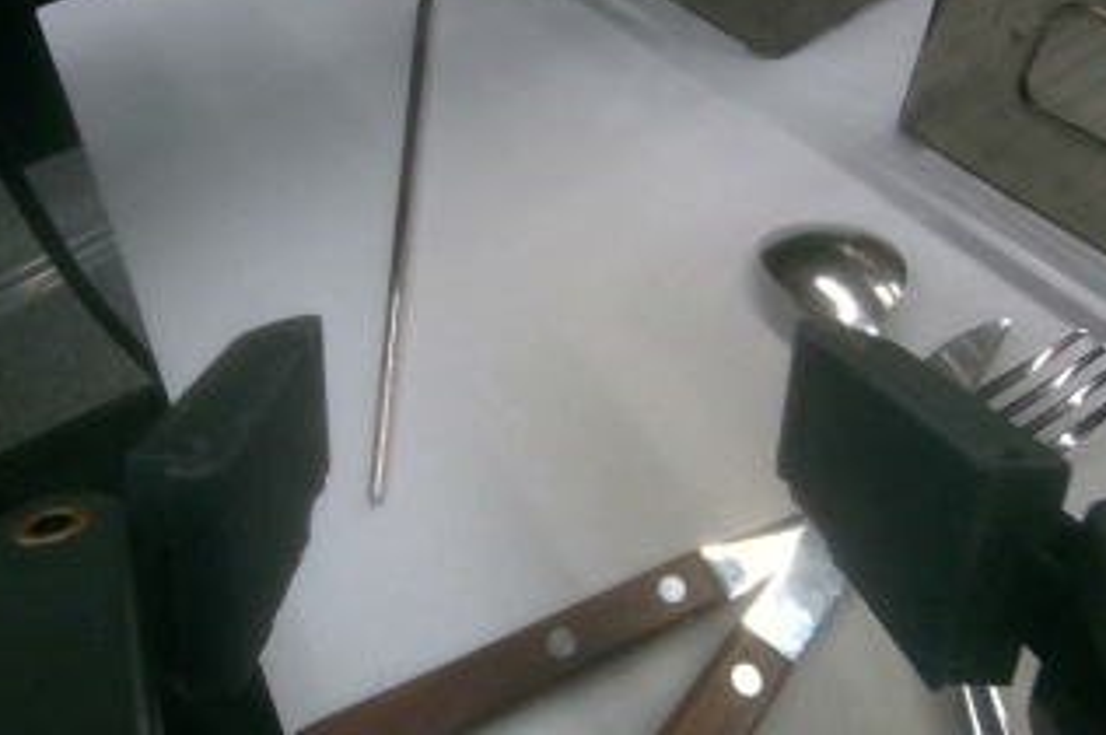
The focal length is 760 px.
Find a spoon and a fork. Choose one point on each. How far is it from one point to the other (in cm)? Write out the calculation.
Spoon: pixel (838, 271), depth ≈ 21.4 cm
Fork: pixel (1065, 362), depth ≈ 19.2 cm
Difference across the image ≈ 5.4 cm
Depth difference = 21.4 - 19.2 = 2.2 cm
Distance = √(difference across the image² + depth difference²) = √(5.4² + 2.2²) = 5.8 cm
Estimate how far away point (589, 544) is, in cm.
18.4
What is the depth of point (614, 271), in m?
0.234
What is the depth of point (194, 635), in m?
0.067
